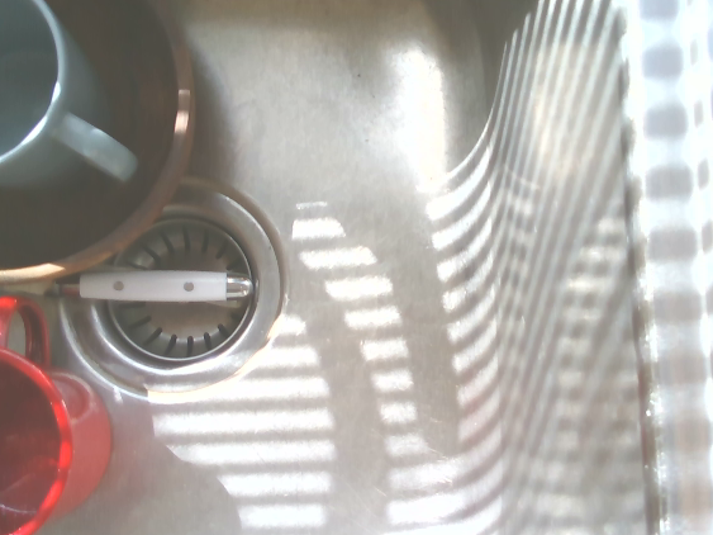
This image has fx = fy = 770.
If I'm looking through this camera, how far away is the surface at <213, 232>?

0.409 m.

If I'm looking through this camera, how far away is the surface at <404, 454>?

0.393 m.

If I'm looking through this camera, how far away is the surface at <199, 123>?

0.407 m.

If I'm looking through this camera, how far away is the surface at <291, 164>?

0.405 m.

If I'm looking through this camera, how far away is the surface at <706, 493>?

0.202 m.

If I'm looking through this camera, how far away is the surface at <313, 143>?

0.406 m.

